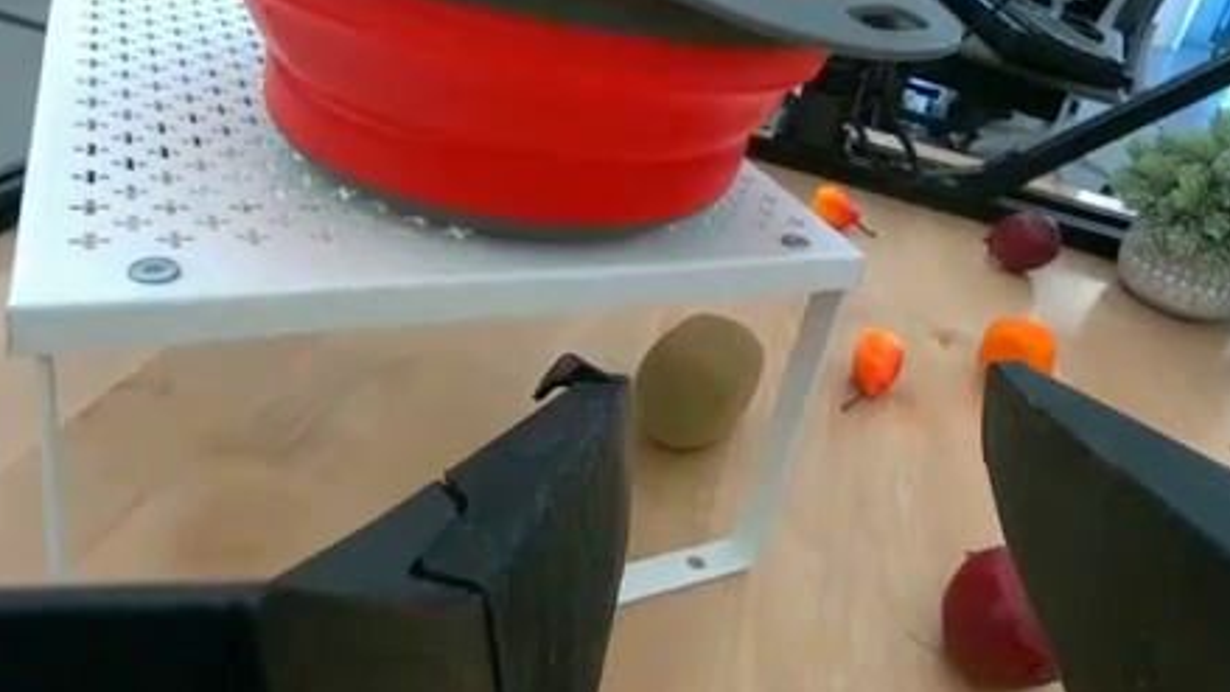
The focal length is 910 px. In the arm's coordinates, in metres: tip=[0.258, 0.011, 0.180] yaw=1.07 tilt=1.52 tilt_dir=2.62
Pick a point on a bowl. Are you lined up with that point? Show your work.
Bowl: pixel (519, 18)
Spot straight below the gripper: below the picture
Error right in the picture ≈ -0.056 m
Error up in the picture ≈ 0.088 m
Picture right, in the arm's axes = (cos(yaw), sin(yaw)) = (cos(1.07), sin(1.07)) = (0.480, 0.877)
Picture up, in the arm's axes = (-sin(yaw), cos(yaw)) = (-0.877, 0.480)
Move = error right · picture right + error up · picture up = -0.056 · (0.480, 0.877) + 0.088 · (-0.877, 0.480) = (-0.104, -0.007) m
New position = tip + move = (0.258, 0.011) + (-0.104, -0.007) = (0.154, 0.004) m
Length of the move = √((-0.104)² + (-0.007)²) = 0.104 m
Lined up (within 0.02 m)? 0.104 ≥ 0.02, so no
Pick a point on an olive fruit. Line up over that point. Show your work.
Olive fruit: pixel (701, 376)
Spot straight below the gripper: below the picture
Error right in the picture ≈ 0.016 m
Error up in the picture ≈ 0.233 m
Picture right, in the arm's axes = (cos(yaw), sin(yaw)) = (cos(1.07), sin(1.07)) = (0.480, 0.877)
Picture up, in the arm's axes = (-sin(yaw), cos(yaw)) = (-0.877, 0.480)
Move = error right · picture right + error up · picture up = 0.016 · (0.480, 0.877) + 0.233 · (-0.877, 0.480) = (-0.197, 0.126) m
New position = tip + move = (0.258, 0.011) + (-0.197, 0.126) = (0.061, 0.137) m
Length of the move = √((-0.197)² + 0.126²) = 0.234 m
Lined up to begin with (within 0.02 m)? 0.234 ≥ 0.02, so no
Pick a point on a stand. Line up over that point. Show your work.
Stand: pixel (152, 169)
Spot straight below the gripper: below the picture
Error right in the picture ≈ -0.145 m
Error up in the picture ≈ 0.120 m
Picture right, in the arm's axes = (cos(yaw), sin(yaw)) = (cos(1.07), sin(1.07)) = (0.480, 0.877)
Picture up, in the arm's axes = (-sin(yaw), cos(yaw)) = (-0.877, 0.480)
Move = error right · picture right + error up · picture up = -0.145 · (0.480, 0.877) + 0.120 · (-0.877, 0.480) = (-0.175, -0.070) m
New position = tip + move = (0.258, 0.011) + (-0.175, -0.070) = (0.083, -0.059) m
Length of the move = √((-0.175)² + (-0.070)²) = 0.188 m
Lined up to begin with (within 0.02 m)? 0.188 ≥ 0.02, so no
